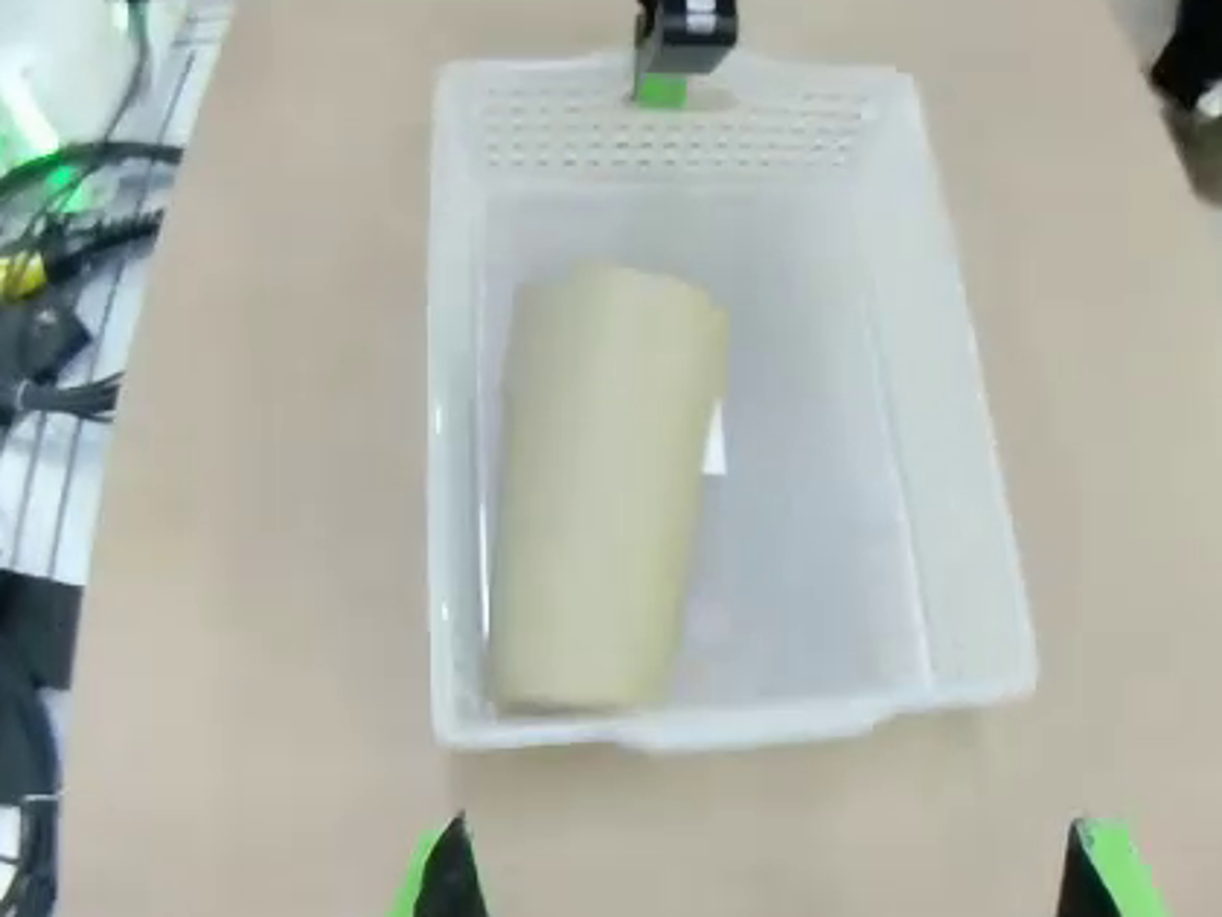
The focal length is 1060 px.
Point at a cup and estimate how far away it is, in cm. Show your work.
Pixel: (597, 490)
Edge pixels: (501, 481), (701, 497)
Size in pixels = √((701 − 501)² + (497 − 481)²) = 201 px
Actual size ≈ 7.3 cm
Distance = focal length × actual size ÷ size in pixels = 1060 × 7.3 ÷ 201 = 38.5 cm
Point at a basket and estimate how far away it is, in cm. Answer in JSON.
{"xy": [981, 537], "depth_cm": 40.1}
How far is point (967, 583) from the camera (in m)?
0.419
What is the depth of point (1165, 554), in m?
0.488
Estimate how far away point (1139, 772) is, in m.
0.440
